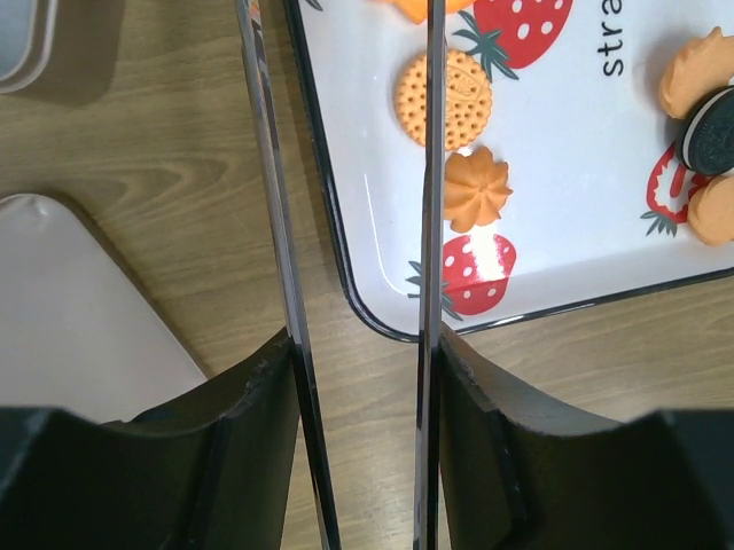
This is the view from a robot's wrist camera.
Q1. Given the location of the orange cookie at (712, 203), what camera-frame translation (left/right, up/down, forward/back) would bring the black cookie at (704, 146) to it?
a. right by 1.5 cm, up by 2.8 cm, forward by 1.4 cm
b. right by 1.5 cm, down by 2.8 cm, forward by 1.4 cm
A1. b

Q2. Pretend the robot grabs the tray at (592, 229) and brings it to the black cookie at (704, 146). Does the gripper carry it left or right in the frame?
a. right
b. left
A2. a

Q3. From what you can see on screen, is the black cookie at (704, 146) up or down from the tray at (592, 229)?
a. down
b. up
A3. b

